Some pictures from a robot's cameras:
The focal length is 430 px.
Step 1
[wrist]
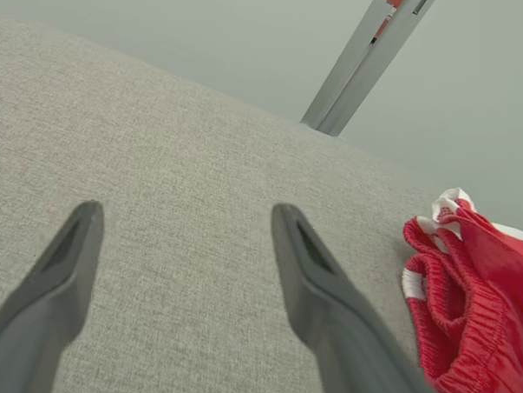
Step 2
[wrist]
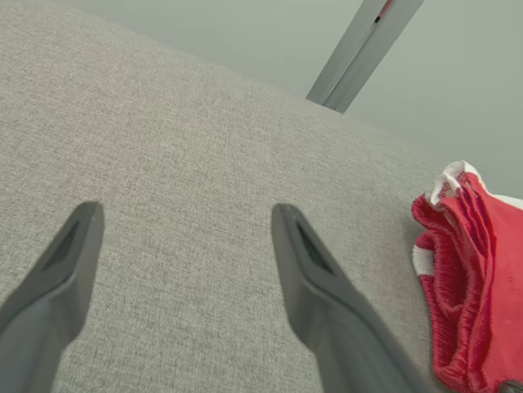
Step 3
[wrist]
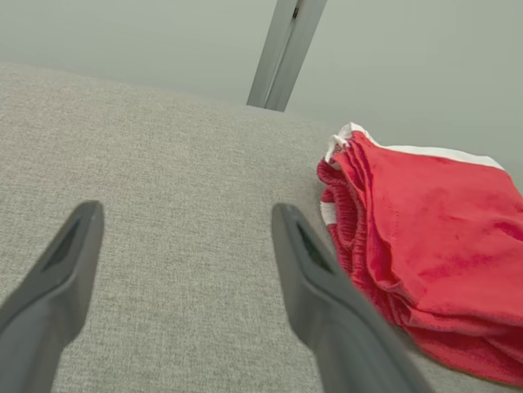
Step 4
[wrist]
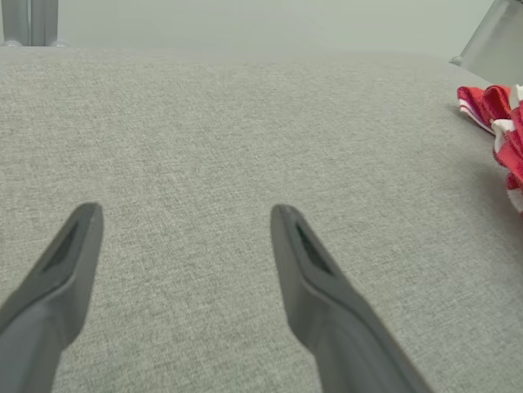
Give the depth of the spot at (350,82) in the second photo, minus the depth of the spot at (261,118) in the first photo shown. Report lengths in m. 0.33 m.
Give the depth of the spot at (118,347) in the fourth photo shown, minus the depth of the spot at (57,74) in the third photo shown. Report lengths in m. -0.27 m.
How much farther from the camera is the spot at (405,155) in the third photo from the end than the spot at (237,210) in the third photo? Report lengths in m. 0.14 m.
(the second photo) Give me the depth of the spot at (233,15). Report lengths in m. Roughly 0.67 m.
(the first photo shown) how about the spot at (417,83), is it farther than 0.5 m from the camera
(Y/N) Y.
